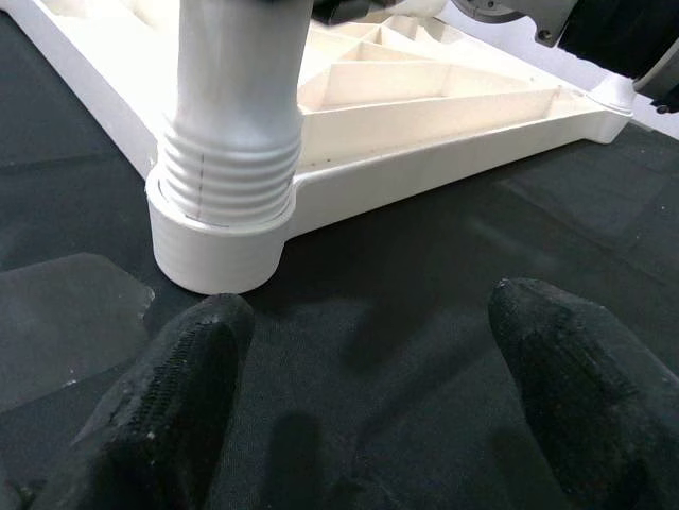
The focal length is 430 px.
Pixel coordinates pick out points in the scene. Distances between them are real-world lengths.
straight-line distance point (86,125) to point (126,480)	0.241 metres
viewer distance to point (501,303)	0.096 metres
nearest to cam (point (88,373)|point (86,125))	Point (88,373)
